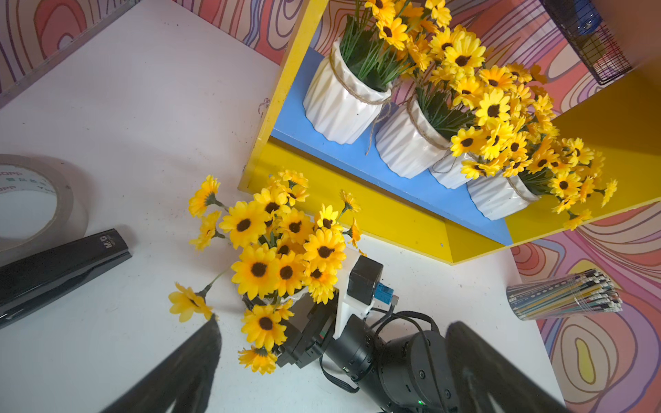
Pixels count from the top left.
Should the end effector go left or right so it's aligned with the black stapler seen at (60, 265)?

left

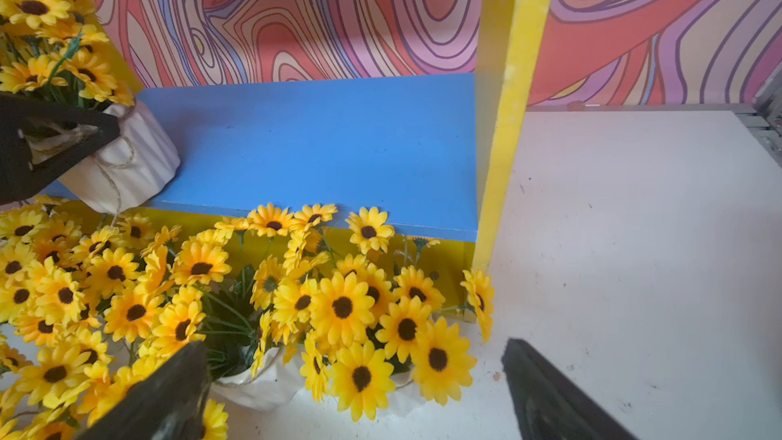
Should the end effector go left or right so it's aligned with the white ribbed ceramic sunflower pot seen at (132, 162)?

left

